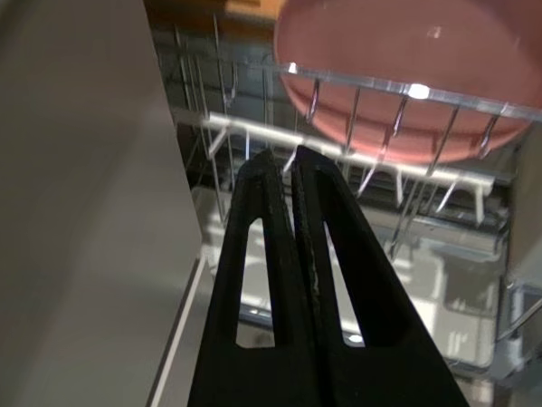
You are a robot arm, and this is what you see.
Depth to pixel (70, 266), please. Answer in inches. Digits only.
11.2
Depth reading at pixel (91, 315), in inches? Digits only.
12.7
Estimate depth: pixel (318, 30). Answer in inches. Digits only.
18.3
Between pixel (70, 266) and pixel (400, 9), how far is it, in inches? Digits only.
12.0
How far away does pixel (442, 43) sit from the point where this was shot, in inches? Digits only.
17.9
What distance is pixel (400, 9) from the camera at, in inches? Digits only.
17.4
